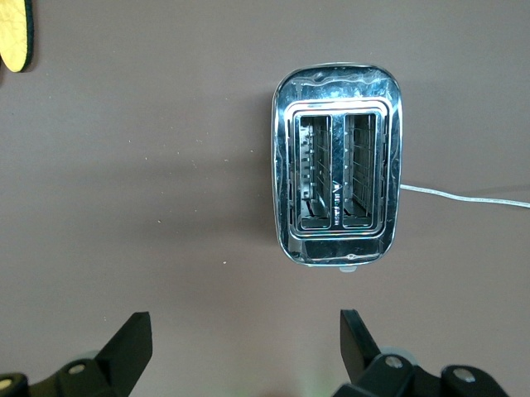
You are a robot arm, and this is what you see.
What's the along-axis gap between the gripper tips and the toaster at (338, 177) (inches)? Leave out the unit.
9.2
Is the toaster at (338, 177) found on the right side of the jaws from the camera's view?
yes
